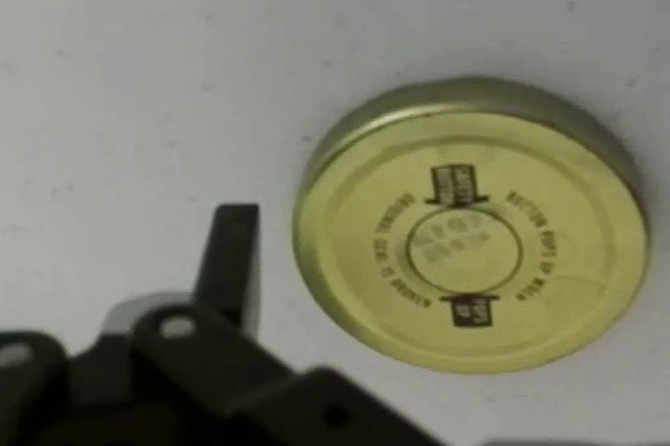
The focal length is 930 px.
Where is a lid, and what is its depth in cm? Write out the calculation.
Location: (467, 231)
Edges: (294, 225), (645, 225)
Span in pixels = 645 - 294 = 351 px
Actual span ≈ 6.5 cm
Depth = focal length × actual span / span in pixels = 930 × 6.5 / 351 = 17.2 cm
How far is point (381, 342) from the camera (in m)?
0.190
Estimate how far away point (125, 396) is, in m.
0.110
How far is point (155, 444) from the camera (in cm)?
11.3
